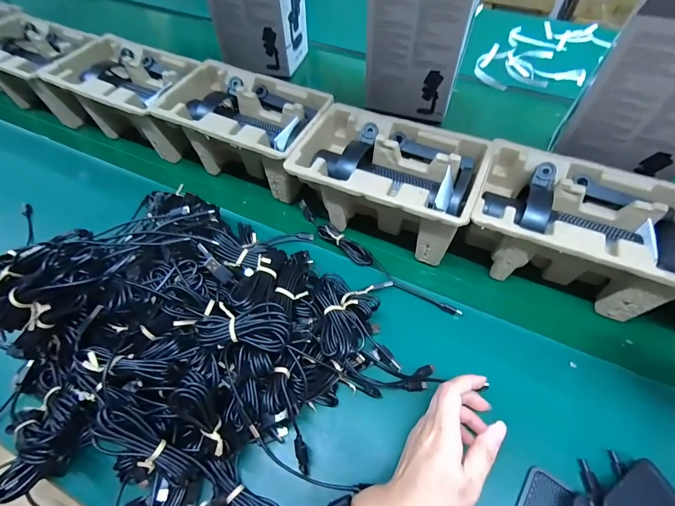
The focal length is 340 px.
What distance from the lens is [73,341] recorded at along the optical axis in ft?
1.055

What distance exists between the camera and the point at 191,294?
32.2 centimetres

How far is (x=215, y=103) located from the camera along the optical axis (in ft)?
1.633

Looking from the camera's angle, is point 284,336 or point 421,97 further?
point 421,97

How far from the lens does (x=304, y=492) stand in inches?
12.73

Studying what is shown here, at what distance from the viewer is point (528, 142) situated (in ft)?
2.155

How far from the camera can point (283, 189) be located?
49.7 centimetres

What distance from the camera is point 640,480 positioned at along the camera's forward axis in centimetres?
30.5

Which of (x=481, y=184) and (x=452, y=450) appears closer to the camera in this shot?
(x=452, y=450)

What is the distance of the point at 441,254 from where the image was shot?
0.437 m

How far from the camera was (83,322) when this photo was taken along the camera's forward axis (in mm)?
323

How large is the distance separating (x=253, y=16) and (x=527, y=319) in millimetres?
692

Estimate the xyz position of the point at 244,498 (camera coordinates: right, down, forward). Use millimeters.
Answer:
(-83, 219, 305)

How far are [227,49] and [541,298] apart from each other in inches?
28.26

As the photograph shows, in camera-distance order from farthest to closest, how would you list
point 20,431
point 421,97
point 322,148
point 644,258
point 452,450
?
point 421,97 > point 322,148 > point 644,258 > point 20,431 > point 452,450

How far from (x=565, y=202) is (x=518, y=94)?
1.262ft

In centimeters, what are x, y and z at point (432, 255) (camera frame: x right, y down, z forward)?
(12.2, 0.3, 43.9)

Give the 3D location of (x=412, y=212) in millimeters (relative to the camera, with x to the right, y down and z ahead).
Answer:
(82, -44, 371)

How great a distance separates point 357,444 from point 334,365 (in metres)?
0.079

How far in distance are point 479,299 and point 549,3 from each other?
1.760 meters

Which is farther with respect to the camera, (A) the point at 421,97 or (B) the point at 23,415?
(A) the point at 421,97

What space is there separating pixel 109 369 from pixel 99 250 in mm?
123

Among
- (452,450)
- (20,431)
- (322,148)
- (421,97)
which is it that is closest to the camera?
(452,450)
